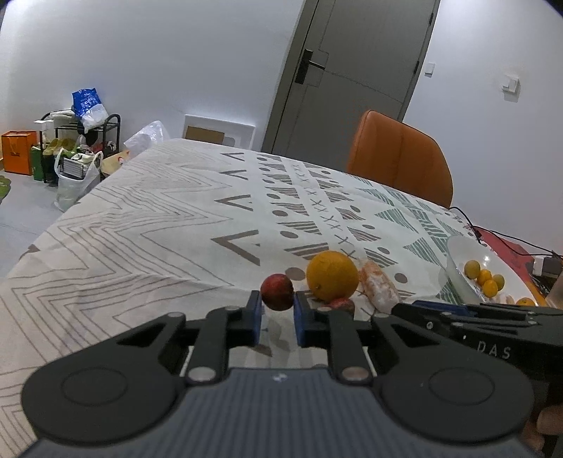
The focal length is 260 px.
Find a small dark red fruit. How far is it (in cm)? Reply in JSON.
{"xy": [276, 292], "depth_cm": 14.8}
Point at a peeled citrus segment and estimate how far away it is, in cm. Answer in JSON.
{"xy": [380, 287], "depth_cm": 21.4}
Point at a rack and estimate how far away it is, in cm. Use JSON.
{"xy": [83, 130], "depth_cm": 122.2}
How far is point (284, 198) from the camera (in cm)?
33.9
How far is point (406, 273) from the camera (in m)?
0.27
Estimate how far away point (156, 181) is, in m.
0.29
